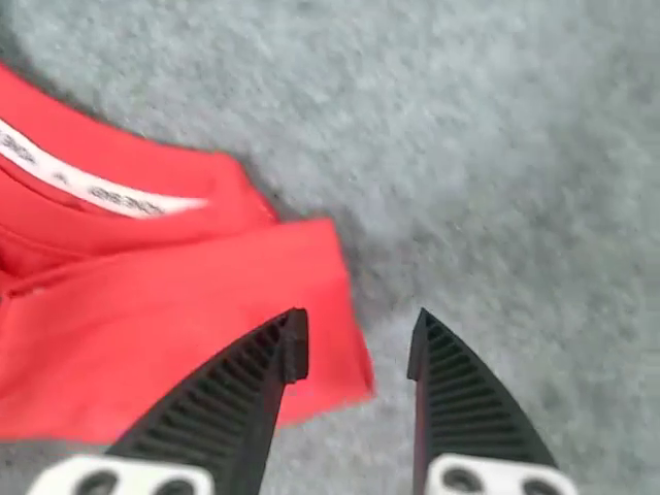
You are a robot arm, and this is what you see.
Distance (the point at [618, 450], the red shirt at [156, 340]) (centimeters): 19.9
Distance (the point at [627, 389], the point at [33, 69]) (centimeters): 26.2
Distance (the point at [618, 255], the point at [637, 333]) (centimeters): 3.5
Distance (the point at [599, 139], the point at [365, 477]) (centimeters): 16.6
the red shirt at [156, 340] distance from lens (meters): 0.176
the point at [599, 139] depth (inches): 6.8
